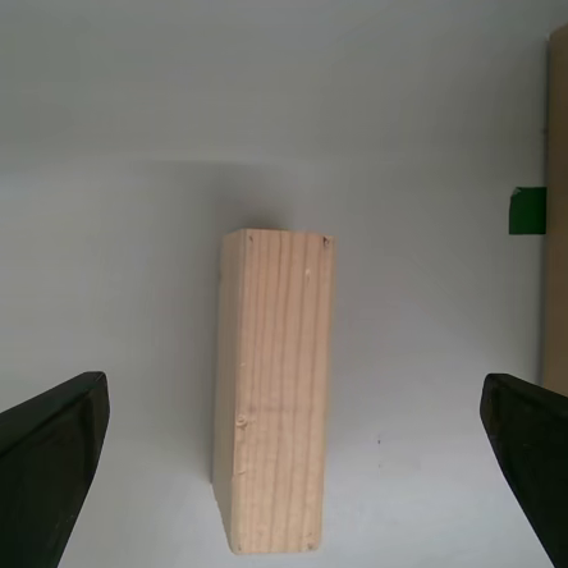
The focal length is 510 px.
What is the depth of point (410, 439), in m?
0.27
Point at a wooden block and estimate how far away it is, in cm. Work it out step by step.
Pixel: (275, 271)
Opposite edges: (266, 551), (278, 230)
Apparent size = √((278 - 266)² + (551 - 230)²) = 321 px
Physical size ≈ 12.2 cm
Distance from the camera = focal length · physical size / apparent size = 510 · 12.2 / 321 = 19.4 cm
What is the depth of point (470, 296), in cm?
26.7
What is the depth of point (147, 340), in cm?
24.1
